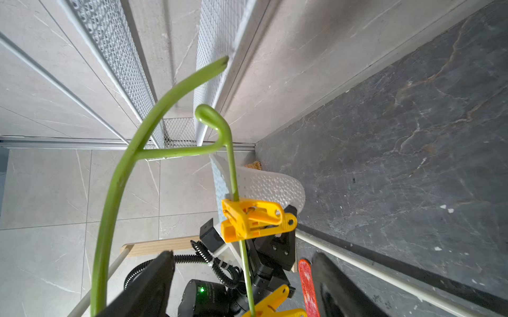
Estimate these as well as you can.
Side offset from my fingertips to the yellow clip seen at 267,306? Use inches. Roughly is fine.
About 1 in to the right, I think.
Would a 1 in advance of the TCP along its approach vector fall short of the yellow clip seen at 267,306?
yes
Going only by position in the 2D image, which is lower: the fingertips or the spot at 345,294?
The spot at 345,294 is lower in the 2D image.
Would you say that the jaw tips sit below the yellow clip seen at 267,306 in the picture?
No.
